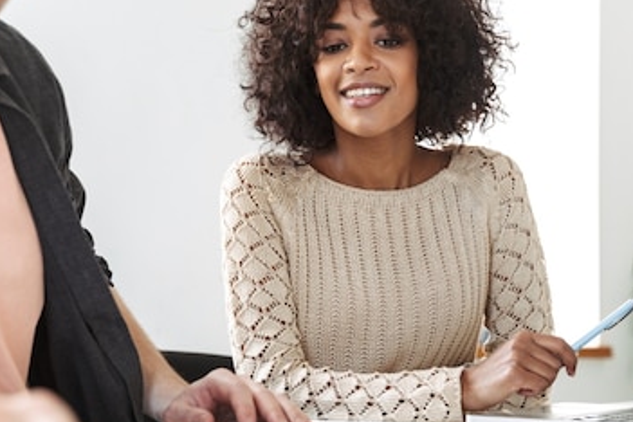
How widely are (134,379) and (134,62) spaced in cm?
168

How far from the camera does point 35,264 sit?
149 cm

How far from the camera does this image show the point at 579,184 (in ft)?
15.6

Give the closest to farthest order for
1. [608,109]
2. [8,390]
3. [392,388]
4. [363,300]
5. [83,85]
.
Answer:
[8,390] → [392,388] → [363,300] → [83,85] → [608,109]

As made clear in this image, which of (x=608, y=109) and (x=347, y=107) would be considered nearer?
(x=347, y=107)

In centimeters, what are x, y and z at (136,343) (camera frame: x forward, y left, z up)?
(164, 23, -17)

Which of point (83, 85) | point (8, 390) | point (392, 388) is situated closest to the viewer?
point (8, 390)

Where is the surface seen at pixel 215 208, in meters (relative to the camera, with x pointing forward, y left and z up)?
(3.29, 0.25, 0.01)

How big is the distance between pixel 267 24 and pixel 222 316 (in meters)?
0.95

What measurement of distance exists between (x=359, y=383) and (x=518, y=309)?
52 centimetres

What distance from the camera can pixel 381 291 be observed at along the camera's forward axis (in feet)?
7.79

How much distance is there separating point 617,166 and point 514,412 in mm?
3177

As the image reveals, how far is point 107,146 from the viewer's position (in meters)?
3.05

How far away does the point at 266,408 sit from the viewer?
1380mm

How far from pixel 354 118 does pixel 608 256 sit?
2.58m

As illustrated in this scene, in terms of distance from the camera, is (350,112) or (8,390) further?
(350,112)

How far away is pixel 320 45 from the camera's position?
8.28 feet

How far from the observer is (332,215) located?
7.95ft

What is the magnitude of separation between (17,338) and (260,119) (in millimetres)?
1242

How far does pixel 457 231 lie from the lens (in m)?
2.46

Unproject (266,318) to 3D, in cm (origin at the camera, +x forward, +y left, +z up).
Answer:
(218, 8, -18)

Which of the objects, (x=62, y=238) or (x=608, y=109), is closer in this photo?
(x=62, y=238)

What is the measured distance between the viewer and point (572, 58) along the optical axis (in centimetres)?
480
